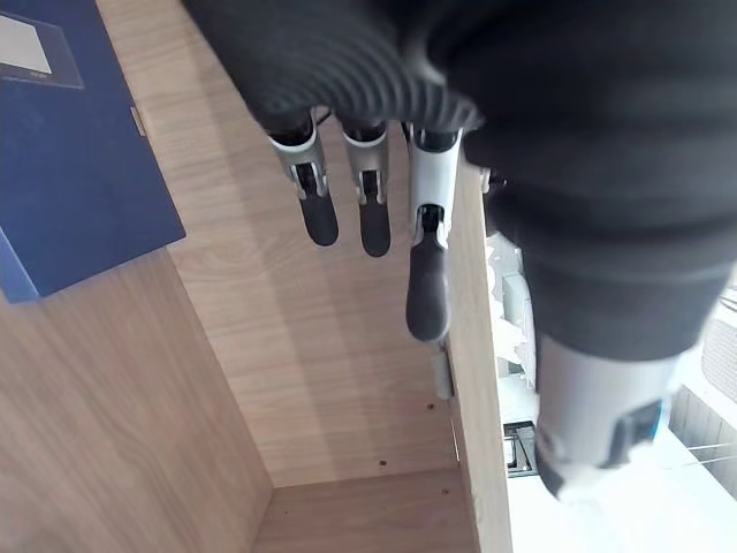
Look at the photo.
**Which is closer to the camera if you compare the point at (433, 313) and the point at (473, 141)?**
Measured from the camera, the closer of the point at (433, 313) and the point at (473, 141) is the point at (473, 141).

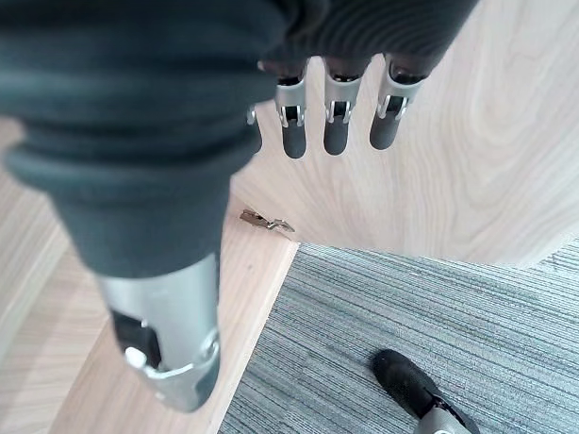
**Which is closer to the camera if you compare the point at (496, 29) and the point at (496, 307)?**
Measured from the camera, the closer of the point at (496, 29) and the point at (496, 307) is the point at (496, 29).

